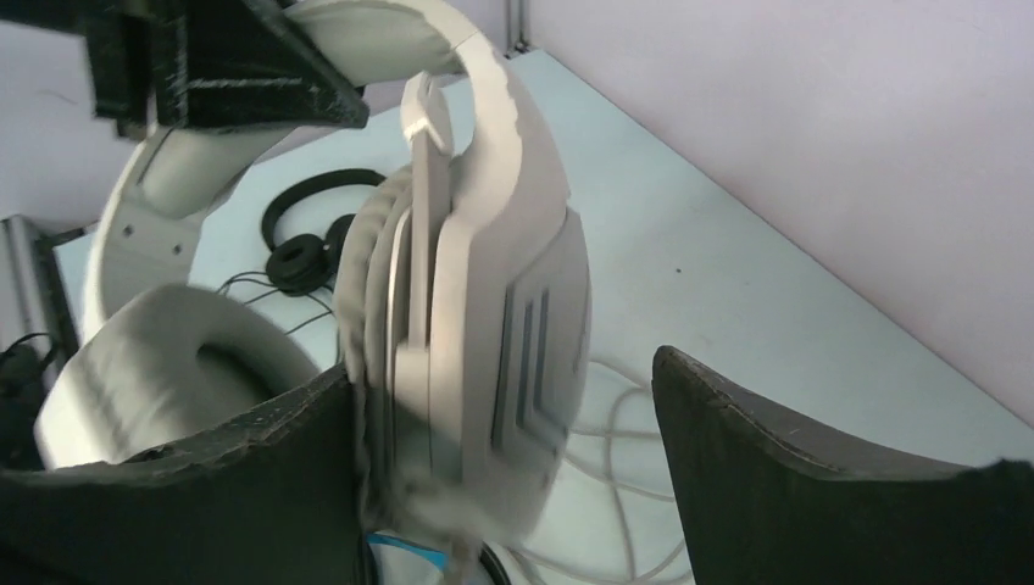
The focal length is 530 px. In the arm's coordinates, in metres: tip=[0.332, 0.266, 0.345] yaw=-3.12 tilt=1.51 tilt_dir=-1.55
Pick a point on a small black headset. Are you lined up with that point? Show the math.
Small black headset: at (303, 261)
Going straight down, the gripper lands at: (518, 356)
Error right in the image ≈ -0.225 m
Error up in the image ≈ 0.268 m
Image right, in the arm's axes = (cos(yaw), sin(yaw)) = (cos(-3.12), sin(-3.12)) = (-1.000, -0.022)
Image up, in the arm's axes = (-sin(yaw), cos(yaw)) = (0.022, -1.000)
Move = error right × image right + error up × image up = -0.225 × (-1.000, -0.022) + 0.268 × (0.022, -1.000) = (0.231, -0.263) m
New position = tip + move = (0.332, 0.266) + (0.231, -0.263) = (0.563, 0.003) m
Length of the move = √(0.231² + (-0.263)²) = 0.350 m
Lined up (within 0.02 m)? 0.350 ≥ 0.02, so no
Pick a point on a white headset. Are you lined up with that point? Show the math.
White headset: at (461, 293)
Going straight down, the gripper lands at: (518, 356)
Error right in the image ≈ -0.012 m
Error up in the image ≈ -0.007 m, ignoring height (the point only appears above the landing spot because of the viewpoint)
Image right, in the arm's axes = (cos(yaw), sin(yaw)) = (cos(-3.12), sin(-3.12)) = (-1.000, -0.022)
Image up, in the arm's axes = (-sin(yaw), cos(yaw)) = (0.022, -1.000)
Move = error right × image right + error up × image up = -0.012 × (-1.000, -0.022) + (-0.007) × (0.022, -1.000) = (0.012, 0.007) m
New position = tip + move = (0.332, 0.266) + (0.012, 0.007) = (0.344, 0.273) m
Length of the move = √(0.012² + 0.007²) = 0.014 m
Lined up (within 0.02 m)? 0.014 < 0.02, so yes
